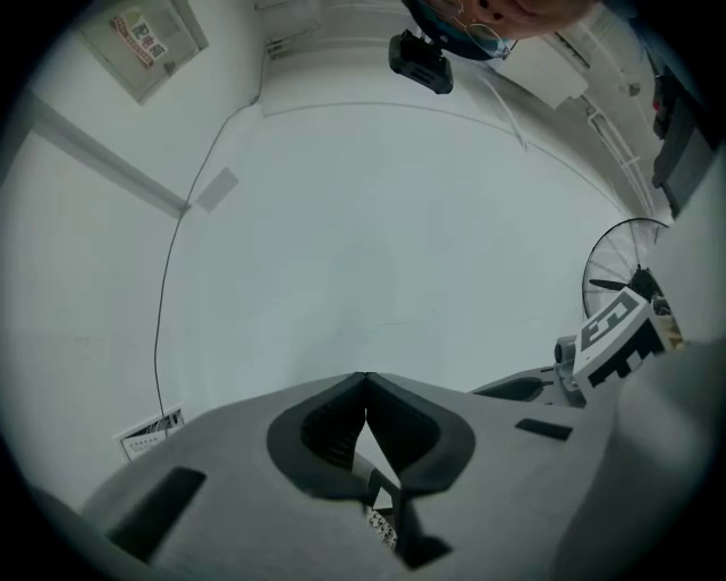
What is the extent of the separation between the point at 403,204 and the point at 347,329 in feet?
1.677

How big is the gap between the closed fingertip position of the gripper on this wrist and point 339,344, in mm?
482

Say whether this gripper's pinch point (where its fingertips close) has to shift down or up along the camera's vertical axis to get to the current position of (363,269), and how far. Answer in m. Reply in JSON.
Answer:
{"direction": "up", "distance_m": 0.121}

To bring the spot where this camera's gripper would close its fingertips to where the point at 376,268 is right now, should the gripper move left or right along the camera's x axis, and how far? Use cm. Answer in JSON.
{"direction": "right", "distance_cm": 3.7}

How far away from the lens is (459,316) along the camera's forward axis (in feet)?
1.919

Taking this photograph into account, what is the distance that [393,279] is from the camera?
589mm

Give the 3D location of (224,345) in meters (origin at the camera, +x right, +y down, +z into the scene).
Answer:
(-0.544, 0.222, 0.543)

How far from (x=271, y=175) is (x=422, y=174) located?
65.2cm

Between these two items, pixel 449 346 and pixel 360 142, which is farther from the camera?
pixel 360 142

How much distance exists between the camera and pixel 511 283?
0.604 metres

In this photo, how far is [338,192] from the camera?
61.2cm

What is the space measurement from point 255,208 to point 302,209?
0.684 ft

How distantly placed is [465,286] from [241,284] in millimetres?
853

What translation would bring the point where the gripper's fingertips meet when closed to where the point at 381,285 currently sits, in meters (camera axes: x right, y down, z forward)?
(0.056, -0.066, 0.476)

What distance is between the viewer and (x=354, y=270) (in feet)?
1.927

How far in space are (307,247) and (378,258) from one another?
254 millimetres

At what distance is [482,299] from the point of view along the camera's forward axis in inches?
23.36

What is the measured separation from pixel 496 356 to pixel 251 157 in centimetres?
142.9

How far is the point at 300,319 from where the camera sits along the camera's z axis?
566mm

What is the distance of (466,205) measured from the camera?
2.055 ft

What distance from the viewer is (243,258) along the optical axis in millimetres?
578

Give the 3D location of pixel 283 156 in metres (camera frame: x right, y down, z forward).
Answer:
(-0.365, -0.607, 0.622)

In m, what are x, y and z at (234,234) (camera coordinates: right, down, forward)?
(-0.526, -0.223, 0.585)

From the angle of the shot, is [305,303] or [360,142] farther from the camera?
[360,142]
